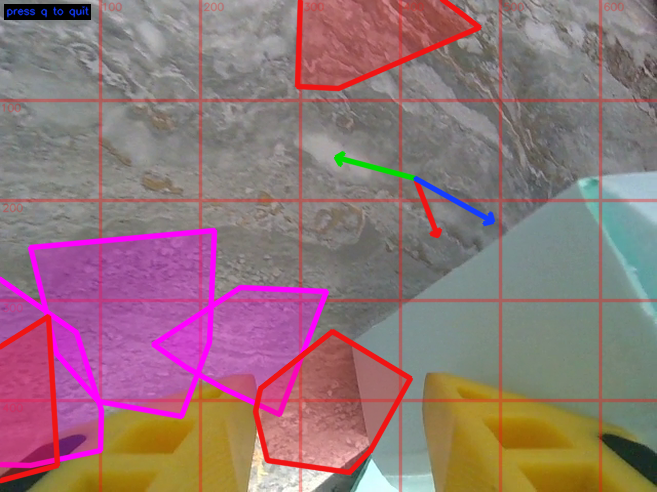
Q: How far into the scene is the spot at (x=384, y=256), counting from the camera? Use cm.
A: 16.1 cm
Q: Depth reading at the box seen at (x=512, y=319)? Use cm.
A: 8.5 cm
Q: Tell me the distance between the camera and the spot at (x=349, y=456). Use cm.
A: 14.9 cm
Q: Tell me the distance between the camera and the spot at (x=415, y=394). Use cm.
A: 11.6 cm
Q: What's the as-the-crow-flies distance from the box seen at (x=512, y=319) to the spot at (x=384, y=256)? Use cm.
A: 7.9 cm
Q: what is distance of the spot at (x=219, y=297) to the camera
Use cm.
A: 12.9 cm
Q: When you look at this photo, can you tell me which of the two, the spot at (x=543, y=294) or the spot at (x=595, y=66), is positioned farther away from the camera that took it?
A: The spot at (x=595, y=66)
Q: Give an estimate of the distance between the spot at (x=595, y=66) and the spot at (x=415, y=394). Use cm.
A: 24.2 cm
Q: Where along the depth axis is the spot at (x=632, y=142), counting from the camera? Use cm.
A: 26.1 cm
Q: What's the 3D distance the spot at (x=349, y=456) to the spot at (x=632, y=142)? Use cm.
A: 26.5 cm
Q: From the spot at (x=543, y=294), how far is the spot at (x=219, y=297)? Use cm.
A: 9.3 cm
